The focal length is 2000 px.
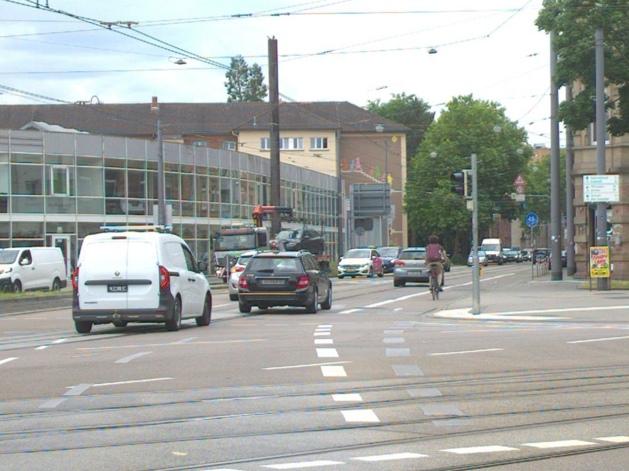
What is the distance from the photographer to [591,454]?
42.6 ft

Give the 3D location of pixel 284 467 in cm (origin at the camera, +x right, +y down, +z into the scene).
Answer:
(-18, 141, 1224)

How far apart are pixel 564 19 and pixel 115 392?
155 feet

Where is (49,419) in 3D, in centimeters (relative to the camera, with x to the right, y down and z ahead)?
(-216, 149, 1644)

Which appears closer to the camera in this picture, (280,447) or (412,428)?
(280,447)

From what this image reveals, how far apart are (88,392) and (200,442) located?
545cm

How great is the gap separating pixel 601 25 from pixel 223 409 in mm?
49218

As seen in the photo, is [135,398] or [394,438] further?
[135,398]

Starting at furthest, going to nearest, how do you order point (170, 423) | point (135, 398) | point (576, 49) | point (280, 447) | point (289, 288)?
point (576, 49)
point (289, 288)
point (135, 398)
point (170, 423)
point (280, 447)

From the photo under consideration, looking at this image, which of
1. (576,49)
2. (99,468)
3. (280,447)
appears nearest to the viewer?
(99,468)

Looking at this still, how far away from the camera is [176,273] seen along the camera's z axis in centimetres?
3452

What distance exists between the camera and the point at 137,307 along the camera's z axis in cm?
3447

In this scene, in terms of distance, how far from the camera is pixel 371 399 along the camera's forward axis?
17.9 meters

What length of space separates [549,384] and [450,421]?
13.9 feet

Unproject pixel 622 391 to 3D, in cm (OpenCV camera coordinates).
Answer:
(289, 145, 1869)

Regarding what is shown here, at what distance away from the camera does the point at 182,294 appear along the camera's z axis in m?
34.6

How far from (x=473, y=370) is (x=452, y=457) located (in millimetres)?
9535

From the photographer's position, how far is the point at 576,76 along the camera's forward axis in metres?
62.9

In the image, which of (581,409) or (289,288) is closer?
(581,409)

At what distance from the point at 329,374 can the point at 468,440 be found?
25.5 ft

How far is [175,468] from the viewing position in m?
12.4

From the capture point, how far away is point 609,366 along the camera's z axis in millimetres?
22780

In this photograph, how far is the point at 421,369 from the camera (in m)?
22.2
